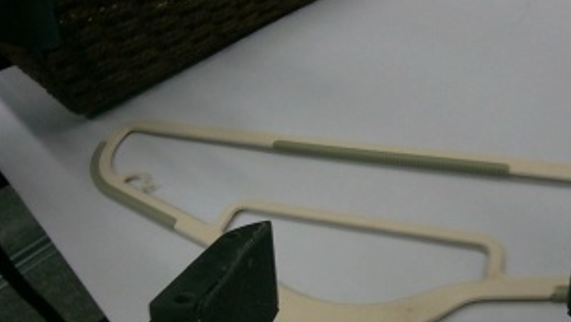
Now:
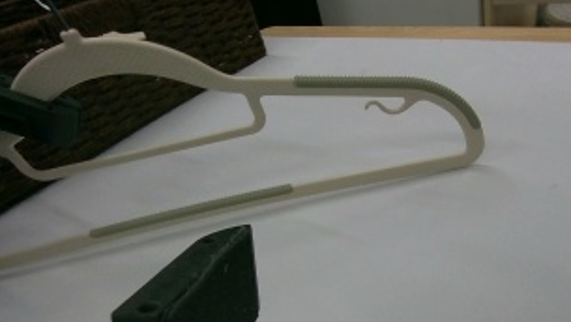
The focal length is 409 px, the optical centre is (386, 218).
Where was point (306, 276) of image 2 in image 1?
[514, 250]
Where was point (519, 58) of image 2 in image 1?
out of view
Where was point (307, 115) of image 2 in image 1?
[467, 45]
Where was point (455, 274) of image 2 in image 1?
out of view
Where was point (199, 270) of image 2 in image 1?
on the gripper
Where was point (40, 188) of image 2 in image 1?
[157, 81]
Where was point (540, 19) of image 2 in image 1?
out of view
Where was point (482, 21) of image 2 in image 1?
out of view
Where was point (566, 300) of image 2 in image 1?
out of view
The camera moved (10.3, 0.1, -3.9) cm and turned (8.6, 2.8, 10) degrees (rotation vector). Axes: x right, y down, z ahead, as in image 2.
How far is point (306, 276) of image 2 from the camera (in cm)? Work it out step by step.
Same point in image 1: (514, 250)
Lens distortion: small
With the camera's turn undone = (514, 250) rotated by (-8.6, -2.8, -10) degrees = (504, 290)
Disparity in x = 504 - 306 = 198 px
Pixels from centre = 504 - 386 = 118 px
Depth = (focal length * move right - pixels from centre * move ahead) / disparity = (409 * 10.3 - 118 * (-3.9)) / 198 = (4212.7 - (-460.2)) / 198 = 4672.9 / 198 = 23.6 cm
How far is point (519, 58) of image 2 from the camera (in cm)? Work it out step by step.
Same point in image 1: out of view, so can't triangulate
Depth: about 39.2 cm
